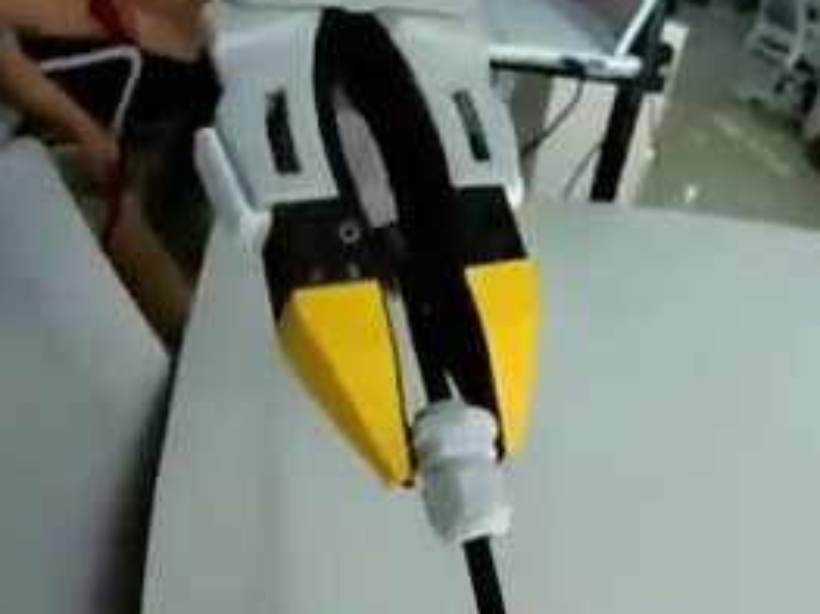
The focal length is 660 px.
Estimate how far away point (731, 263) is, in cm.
60.4
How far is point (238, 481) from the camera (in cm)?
32.2
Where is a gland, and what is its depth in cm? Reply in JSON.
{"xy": [459, 462], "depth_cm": 13.3}
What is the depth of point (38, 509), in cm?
24.8
